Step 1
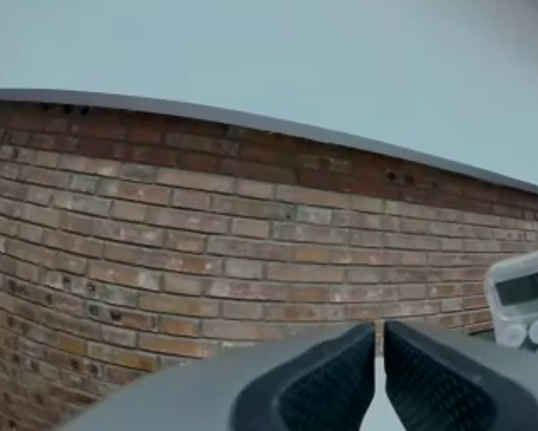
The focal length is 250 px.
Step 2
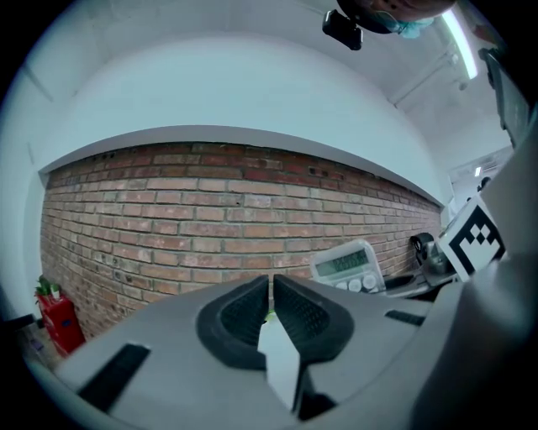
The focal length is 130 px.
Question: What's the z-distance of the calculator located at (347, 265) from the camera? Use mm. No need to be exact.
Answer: Approximately 146 mm.

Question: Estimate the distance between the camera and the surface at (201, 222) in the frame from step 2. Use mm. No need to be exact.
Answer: It's 432 mm away.

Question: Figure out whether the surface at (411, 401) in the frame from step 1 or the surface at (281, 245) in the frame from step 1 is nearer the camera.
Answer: The surface at (411, 401) in the frame from step 1 is nearer the lens.

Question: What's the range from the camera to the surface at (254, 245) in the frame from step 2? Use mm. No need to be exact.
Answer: Its depth is about 461 mm.

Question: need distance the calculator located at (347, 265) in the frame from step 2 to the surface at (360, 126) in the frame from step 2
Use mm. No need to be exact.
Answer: Approximately 830 mm.

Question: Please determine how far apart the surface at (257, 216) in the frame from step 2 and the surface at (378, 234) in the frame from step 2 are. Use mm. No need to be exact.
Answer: Estimated: 730 mm.

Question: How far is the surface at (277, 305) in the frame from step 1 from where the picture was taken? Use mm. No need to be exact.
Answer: Around 724 mm.

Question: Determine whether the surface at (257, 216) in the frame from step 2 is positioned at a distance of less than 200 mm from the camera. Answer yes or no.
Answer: No.

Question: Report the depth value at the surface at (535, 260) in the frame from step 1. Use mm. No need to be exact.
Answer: I'd say 103 mm.

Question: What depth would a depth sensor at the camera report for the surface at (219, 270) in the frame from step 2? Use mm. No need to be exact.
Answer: Maybe 418 mm.

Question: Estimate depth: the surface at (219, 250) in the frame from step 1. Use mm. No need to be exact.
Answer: The depth is 745 mm.

